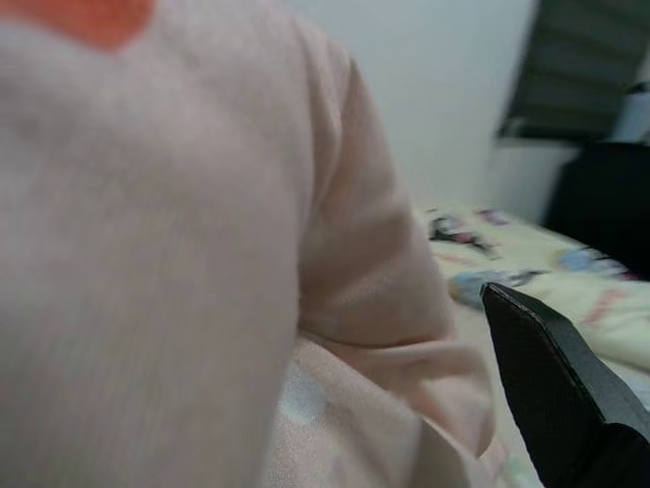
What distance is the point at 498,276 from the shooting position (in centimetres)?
93.0

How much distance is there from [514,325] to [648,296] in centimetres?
110.5

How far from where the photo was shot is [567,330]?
3.22 inches

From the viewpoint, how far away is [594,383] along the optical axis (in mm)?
70

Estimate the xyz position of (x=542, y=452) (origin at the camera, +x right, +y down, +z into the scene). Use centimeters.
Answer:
(4.5, 4.4, 8.5)

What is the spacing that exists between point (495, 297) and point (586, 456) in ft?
0.16

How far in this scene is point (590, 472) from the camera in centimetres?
7.1

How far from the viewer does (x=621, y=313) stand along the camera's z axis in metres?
0.90

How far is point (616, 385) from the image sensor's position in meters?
0.07

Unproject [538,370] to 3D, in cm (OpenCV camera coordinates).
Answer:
(4.4, 2.7, 8.5)

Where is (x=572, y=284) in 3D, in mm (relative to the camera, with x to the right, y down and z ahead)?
(561, 102, 931)

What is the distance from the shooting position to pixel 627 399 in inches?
2.62

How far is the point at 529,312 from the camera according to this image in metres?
0.09

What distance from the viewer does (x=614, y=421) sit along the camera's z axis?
6.4 centimetres
